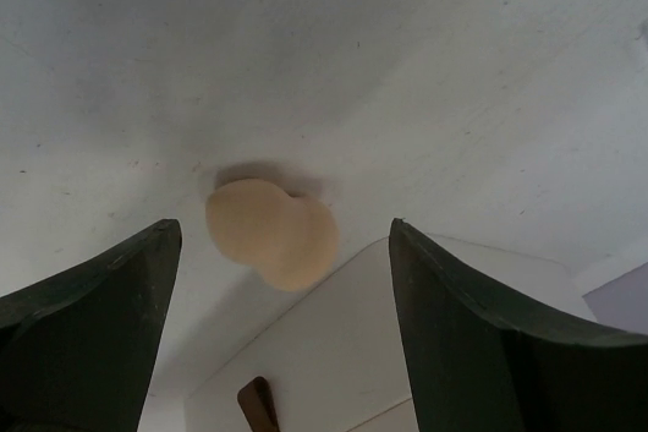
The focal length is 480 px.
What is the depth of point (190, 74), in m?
0.141
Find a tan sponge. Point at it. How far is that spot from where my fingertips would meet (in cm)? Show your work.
Where the fingertips would meet: pixel (283, 224), depth ≈ 14.9 cm
Tan sponge: pixel (273, 250), depth ≈ 17.4 cm
Ahead = object depth − fingertip depth = 17.4 − 14.9 = 2.5 cm
Right of the fingertips ≈ -0.5 cm
Down from the fingertips ≈ 1.2 cm
Straight-line distance = √(ahead² + right² + down²) = √(2.5² + (-0.5)² + 1.2²) = 2.8 cm
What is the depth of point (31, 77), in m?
0.130
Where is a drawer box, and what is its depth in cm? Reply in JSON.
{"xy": [323, 353], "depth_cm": 26.1}
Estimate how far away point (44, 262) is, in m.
0.198
